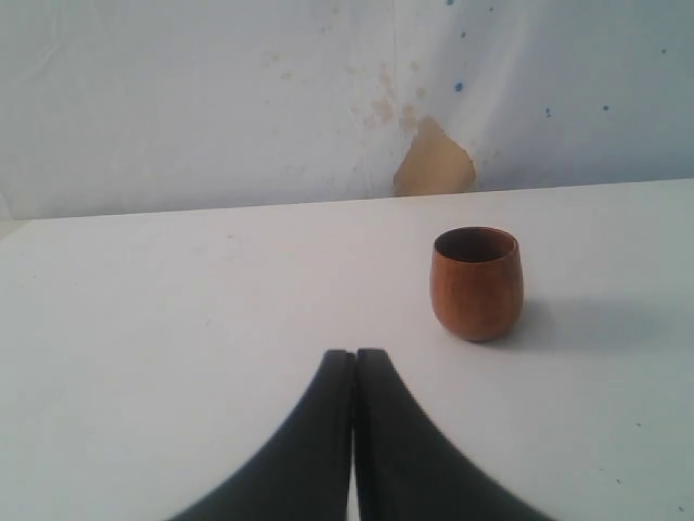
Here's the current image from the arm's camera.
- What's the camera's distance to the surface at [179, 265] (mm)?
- Maybe 622 mm.
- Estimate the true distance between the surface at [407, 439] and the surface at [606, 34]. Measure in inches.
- Approximately 28.0 in.
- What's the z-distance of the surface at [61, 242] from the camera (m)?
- 0.725 m.
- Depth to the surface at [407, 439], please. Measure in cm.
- About 8.0 cm.
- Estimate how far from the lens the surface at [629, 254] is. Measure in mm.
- Its depth is about 536 mm.
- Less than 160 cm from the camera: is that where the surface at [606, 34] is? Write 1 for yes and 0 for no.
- 1
